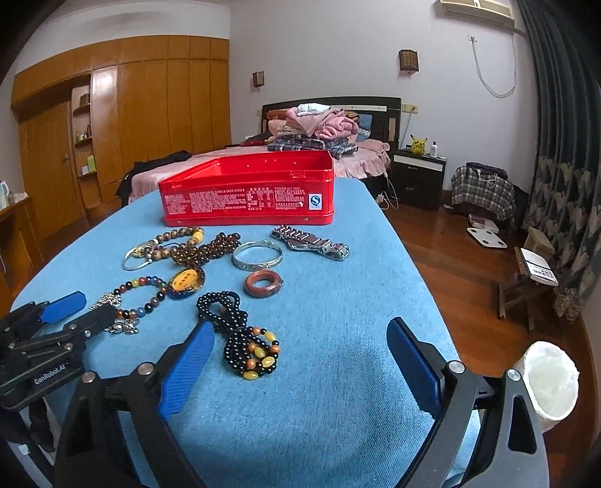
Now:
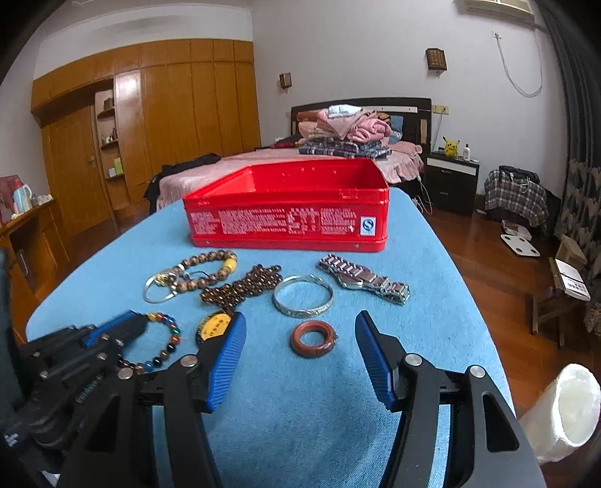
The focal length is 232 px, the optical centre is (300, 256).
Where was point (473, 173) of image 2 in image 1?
[440, 169]
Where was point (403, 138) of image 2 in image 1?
[371, 136]
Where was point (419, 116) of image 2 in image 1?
[388, 115]
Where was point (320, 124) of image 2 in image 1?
[289, 122]
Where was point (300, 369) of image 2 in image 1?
[251, 306]
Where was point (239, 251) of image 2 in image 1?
[205, 227]
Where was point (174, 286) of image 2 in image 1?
[149, 255]
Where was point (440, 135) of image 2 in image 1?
[408, 133]
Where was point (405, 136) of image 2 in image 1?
[373, 134]
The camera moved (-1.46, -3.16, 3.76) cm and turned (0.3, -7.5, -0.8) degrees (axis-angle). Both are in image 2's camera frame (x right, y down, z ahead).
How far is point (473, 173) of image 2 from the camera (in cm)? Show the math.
In image 1: (440, 169)
Lens distortion: too large to triangulate
Estimated depth ~ 135.3 cm
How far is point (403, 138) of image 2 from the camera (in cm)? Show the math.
In image 1: (371, 136)
Lens distortion: too large to triangulate
Estimated depth ~ 193.2 cm
